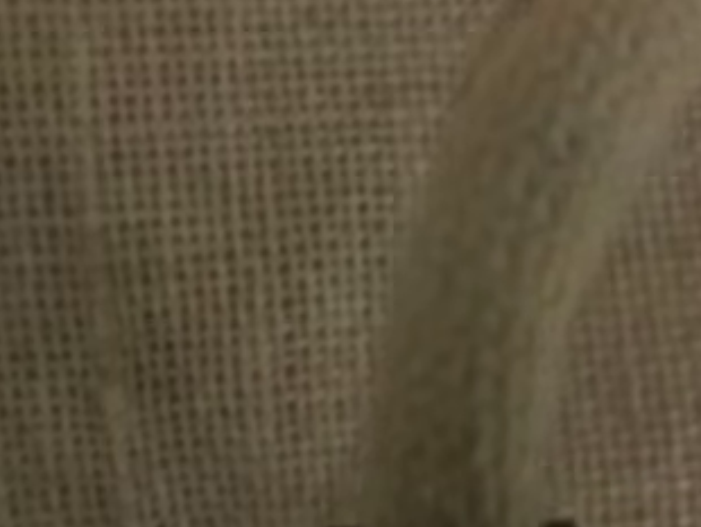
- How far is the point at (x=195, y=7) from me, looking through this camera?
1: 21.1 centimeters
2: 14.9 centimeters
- 2
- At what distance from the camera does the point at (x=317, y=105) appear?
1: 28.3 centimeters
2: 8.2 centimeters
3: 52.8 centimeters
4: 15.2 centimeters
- 4
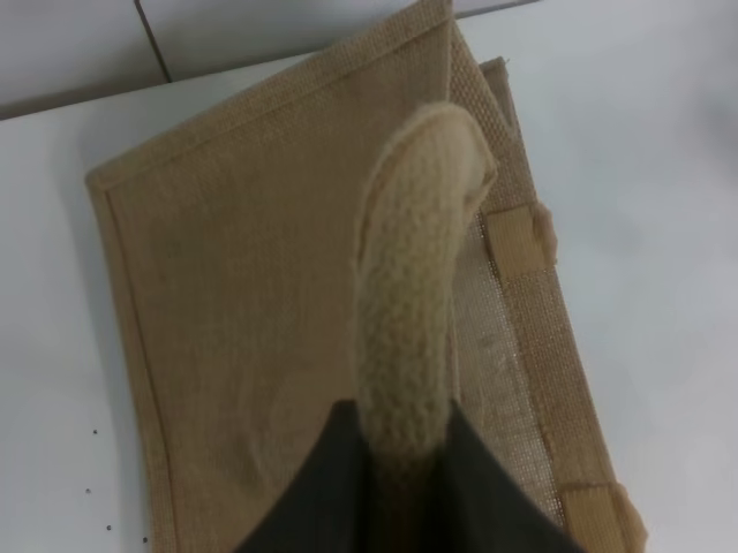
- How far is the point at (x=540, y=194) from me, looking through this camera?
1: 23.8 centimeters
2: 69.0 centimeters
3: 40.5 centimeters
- 3
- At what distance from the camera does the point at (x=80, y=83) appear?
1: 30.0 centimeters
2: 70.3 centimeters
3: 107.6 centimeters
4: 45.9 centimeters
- 4
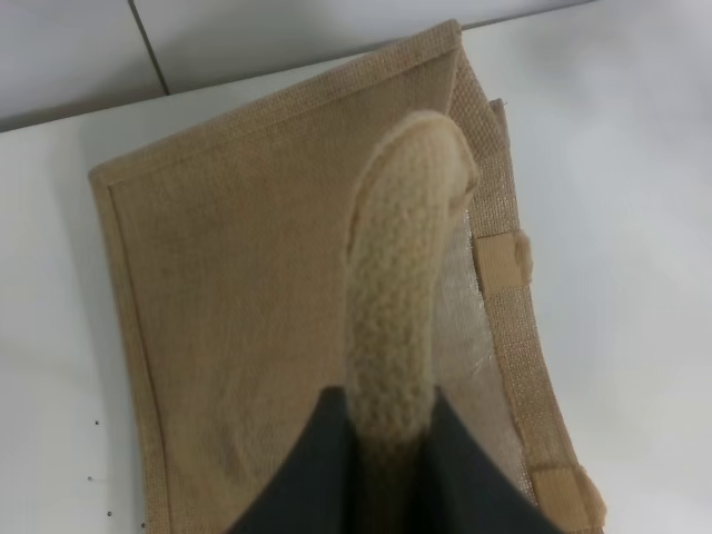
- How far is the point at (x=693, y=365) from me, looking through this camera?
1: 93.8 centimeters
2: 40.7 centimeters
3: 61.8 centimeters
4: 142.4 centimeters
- 2
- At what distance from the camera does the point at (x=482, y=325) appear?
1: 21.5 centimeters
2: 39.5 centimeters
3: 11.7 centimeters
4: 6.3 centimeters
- 2
